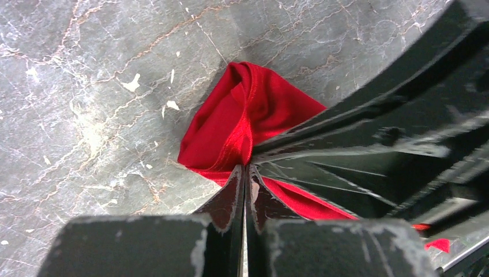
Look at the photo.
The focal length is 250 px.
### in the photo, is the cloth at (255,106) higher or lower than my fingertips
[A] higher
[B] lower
[A]

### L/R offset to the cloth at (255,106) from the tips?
Right by 7mm

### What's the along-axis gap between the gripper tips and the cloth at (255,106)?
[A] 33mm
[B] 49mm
[A]

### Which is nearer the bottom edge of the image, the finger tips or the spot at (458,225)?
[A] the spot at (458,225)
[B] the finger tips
[A]

